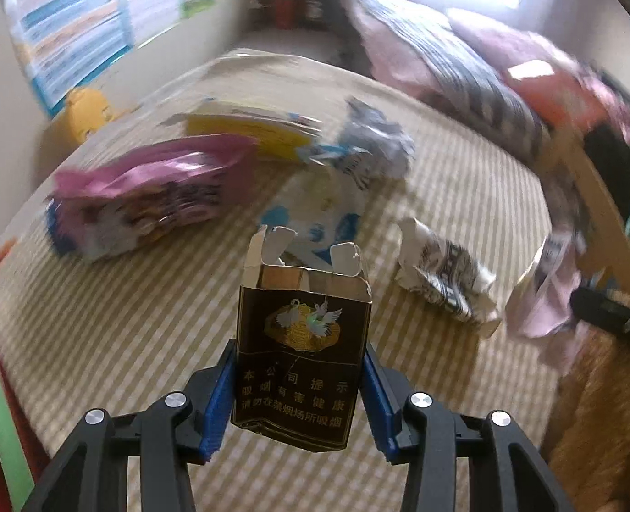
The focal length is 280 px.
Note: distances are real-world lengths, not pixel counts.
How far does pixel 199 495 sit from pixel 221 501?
14 mm

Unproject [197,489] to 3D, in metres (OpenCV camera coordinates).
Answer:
(-0.069, 0.139, 0.114)

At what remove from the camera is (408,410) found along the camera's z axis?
0.232ft

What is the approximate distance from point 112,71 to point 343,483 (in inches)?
38.47

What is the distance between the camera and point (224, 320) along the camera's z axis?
0.564 feet

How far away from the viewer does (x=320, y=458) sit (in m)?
0.137

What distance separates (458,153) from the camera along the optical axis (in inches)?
12.09

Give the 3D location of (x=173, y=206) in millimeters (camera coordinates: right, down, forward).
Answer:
(-98, -36, 176)

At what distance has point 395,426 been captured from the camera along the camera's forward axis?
6.7cm

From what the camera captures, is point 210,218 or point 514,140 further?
point 514,140

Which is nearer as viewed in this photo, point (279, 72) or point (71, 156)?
point (71, 156)

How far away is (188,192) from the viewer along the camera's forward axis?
18.0cm

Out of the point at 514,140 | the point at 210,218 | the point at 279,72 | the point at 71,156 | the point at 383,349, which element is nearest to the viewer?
the point at 383,349

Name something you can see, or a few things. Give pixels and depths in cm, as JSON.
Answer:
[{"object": "dark cigarette pack", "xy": [301, 358], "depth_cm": 9.9}, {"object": "crumpled wrapper", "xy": [445, 280], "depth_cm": 18.1}, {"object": "checked tabletop", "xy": [124, 335], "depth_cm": 15.3}]

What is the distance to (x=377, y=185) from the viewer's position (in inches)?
9.85

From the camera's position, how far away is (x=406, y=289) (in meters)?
0.202

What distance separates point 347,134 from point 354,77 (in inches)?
8.99

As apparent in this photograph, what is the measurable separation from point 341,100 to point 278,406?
0.344 metres
